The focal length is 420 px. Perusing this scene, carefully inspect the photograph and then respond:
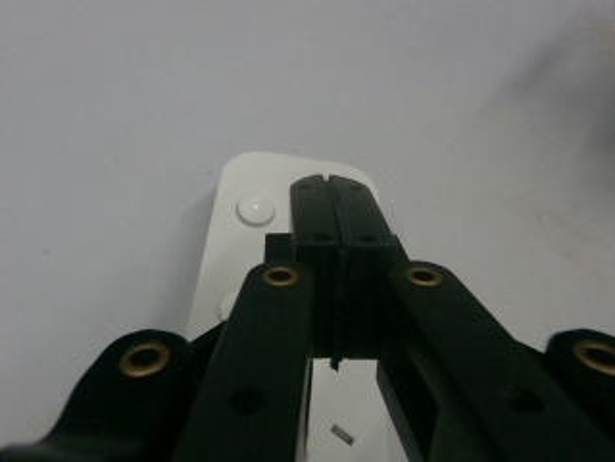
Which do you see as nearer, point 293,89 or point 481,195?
point 481,195

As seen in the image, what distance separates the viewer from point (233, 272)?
0.495 feet

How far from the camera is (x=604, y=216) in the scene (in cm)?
23.7

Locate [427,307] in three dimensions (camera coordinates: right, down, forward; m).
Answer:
(0.020, 0.013, 0.070)

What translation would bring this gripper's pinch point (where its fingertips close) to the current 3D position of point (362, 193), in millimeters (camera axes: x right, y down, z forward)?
(7, -12, -5)

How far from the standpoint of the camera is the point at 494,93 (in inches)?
11.04

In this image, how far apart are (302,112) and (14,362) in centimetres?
18.4

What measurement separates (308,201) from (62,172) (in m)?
0.153

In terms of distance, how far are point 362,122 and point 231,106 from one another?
3.01 inches

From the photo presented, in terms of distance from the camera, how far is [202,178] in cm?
20.8

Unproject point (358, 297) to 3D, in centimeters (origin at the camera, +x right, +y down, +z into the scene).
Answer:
(1.0, 1.3, 8.5)

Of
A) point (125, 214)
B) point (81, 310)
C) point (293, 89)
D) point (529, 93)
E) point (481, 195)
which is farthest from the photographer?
point (529, 93)

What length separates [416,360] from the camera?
66 millimetres

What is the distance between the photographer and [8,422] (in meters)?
0.141

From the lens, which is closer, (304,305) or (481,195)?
(304,305)

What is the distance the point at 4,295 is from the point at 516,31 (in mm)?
371

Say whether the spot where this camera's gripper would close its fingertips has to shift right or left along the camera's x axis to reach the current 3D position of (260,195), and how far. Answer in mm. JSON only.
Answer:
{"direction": "left", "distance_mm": 26}

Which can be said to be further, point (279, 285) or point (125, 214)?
point (125, 214)

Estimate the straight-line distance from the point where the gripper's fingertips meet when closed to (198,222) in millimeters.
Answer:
101

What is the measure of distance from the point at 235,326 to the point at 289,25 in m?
0.271

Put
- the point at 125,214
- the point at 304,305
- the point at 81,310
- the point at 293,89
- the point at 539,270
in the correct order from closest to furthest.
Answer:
the point at 304,305, the point at 81,310, the point at 125,214, the point at 539,270, the point at 293,89

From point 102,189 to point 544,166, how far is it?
0.806 feet

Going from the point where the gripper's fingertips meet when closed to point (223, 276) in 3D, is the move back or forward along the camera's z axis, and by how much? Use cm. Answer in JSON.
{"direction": "forward", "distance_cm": 3.8}

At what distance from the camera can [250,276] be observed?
0.254ft

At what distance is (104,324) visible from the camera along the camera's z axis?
6.42 inches

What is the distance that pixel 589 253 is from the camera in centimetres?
22.2

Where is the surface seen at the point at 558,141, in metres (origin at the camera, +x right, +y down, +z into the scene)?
(0.157, -0.056, 0.264)
